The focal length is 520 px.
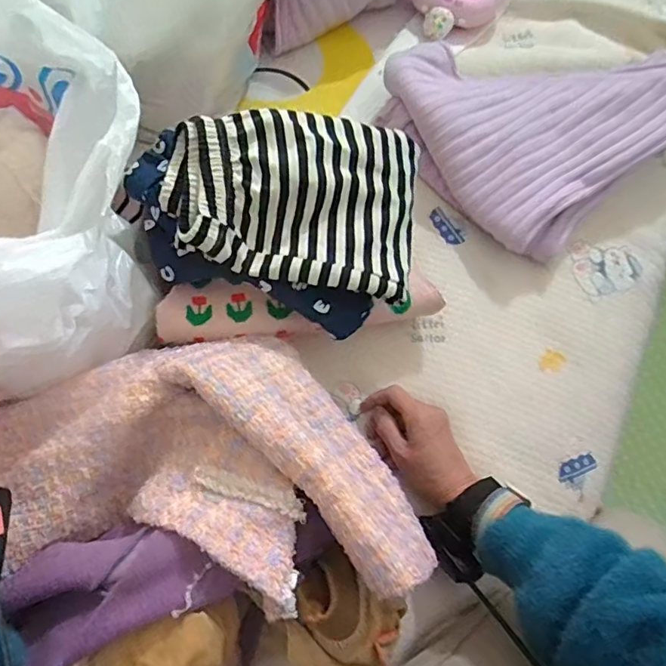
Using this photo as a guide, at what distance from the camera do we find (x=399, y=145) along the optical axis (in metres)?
0.510

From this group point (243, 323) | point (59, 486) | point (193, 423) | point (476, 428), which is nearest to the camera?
point (59, 486)

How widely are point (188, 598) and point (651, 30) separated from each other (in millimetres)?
768

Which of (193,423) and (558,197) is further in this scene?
(558,197)

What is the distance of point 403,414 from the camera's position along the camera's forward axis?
524mm

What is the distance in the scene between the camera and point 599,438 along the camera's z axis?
0.586 meters

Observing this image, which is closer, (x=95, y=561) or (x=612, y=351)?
(x=95, y=561)

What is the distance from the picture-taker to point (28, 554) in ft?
1.219

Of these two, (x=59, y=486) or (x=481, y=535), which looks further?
(x=481, y=535)

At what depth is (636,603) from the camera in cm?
35.6

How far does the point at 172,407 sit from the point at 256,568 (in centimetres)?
15.3

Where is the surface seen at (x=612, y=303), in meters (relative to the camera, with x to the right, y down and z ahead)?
(0.310, -0.031, 0.615)

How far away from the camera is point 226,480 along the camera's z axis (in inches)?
16.03

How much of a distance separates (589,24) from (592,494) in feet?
1.812

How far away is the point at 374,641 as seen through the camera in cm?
40.1

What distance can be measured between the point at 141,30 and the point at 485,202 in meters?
0.387

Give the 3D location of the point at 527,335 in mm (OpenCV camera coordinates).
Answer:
(211, 5, 592)

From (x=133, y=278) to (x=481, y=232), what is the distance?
384 millimetres

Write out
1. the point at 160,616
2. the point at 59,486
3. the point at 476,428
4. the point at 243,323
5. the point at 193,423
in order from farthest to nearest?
the point at 476,428 → the point at 243,323 → the point at 193,423 → the point at 59,486 → the point at 160,616

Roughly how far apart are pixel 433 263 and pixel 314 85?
0.285 meters

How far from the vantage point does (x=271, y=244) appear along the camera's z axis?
1.521 feet

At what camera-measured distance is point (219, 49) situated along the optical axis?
548 millimetres

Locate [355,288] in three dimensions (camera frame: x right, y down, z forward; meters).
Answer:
(0.018, -0.039, 0.464)
